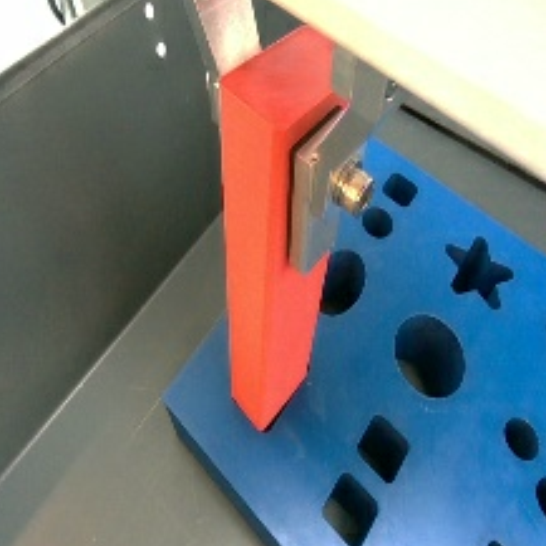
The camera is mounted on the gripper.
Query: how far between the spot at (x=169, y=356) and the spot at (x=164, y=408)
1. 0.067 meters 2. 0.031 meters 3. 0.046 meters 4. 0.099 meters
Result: 2.
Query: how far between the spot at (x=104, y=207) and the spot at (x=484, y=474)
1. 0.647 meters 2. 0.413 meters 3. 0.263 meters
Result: 3.
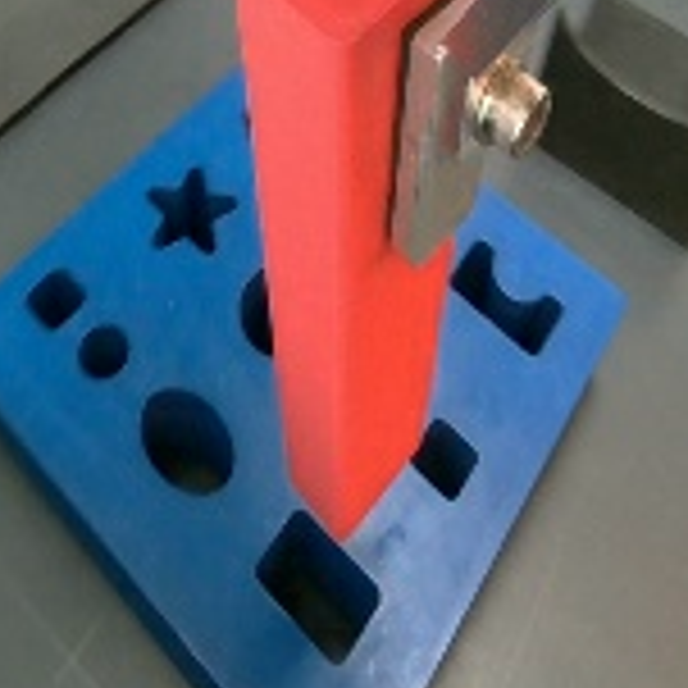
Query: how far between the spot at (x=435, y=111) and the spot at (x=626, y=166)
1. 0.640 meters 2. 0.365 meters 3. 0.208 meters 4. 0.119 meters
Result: 2.
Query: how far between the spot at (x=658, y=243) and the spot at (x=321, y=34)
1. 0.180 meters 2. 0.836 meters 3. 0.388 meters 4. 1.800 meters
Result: 3.
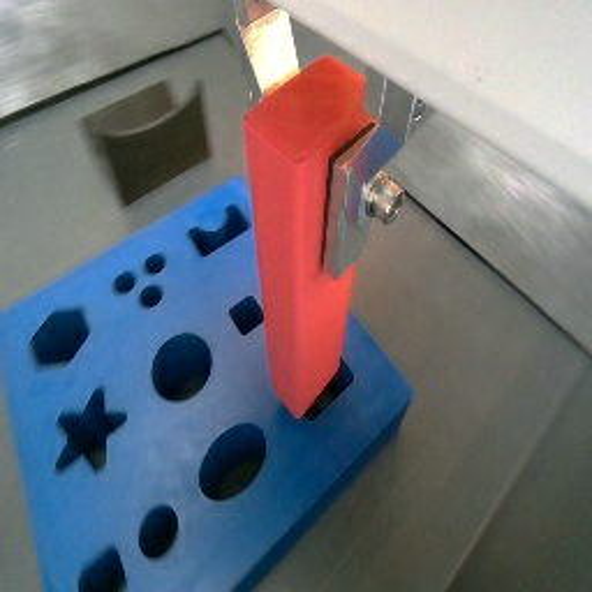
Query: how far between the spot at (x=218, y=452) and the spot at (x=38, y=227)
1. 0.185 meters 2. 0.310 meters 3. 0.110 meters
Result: 2.
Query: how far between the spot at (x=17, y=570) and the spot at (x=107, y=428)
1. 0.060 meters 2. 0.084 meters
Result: 2.
